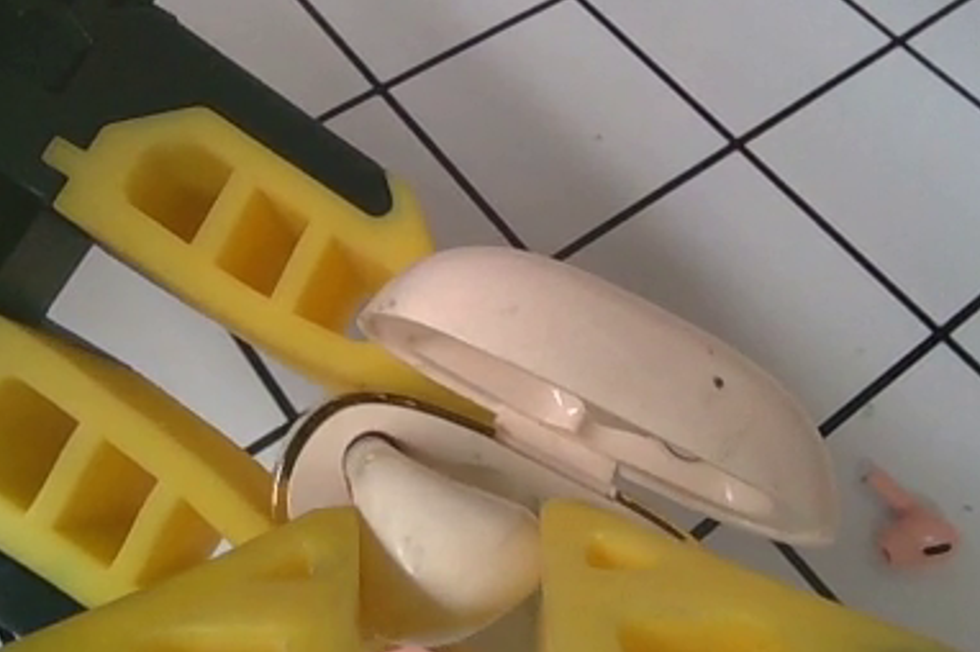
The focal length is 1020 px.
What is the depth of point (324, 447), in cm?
10.6
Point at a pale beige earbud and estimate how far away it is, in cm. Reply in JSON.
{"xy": [463, 545], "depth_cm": 8.3}
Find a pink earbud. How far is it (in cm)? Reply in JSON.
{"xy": [919, 537], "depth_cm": 29.9}
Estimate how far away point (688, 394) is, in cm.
9.7
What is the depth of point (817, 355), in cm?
34.5
